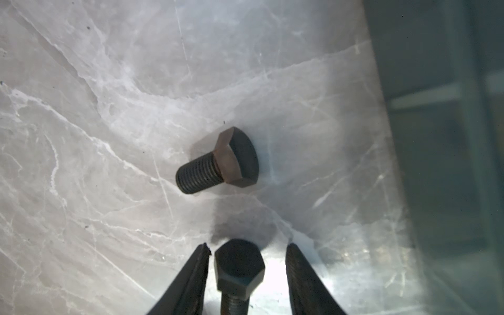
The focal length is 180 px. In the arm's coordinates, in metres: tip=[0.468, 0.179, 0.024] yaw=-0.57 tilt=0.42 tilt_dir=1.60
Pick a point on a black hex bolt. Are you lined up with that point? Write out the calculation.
Black hex bolt: at (240, 267)
Where the gripper would land: (244, 254)
Error right in the picture ~ 0.000 m
Error up in the picture ~ 0.001 m
Picture right, in the arm's axes = (cos(yaw), sin(yaw)) = (cos(-0.57), sin(-0.57)) = (0.842, -0.540)
Picture up, in the arm's axes = (-sin(yaw), cos(yaw)) = (0.540, 0.842)
Move = error right * picture right + error up * picture up = 0.000 * (0.842, -0.540) + 0.001 * (0.540, 0.842) = (0.001, 0.001) m
Goal = tip + move = (0.468, 0.179) + (0.001, 0.001) = (0.469, 0.180) m
Length of the move = sqrt(0.001**2 + 0.001**2) = 0.001 m
Lined up (within 0.02 m)? 0.001 < 0.02, so yes
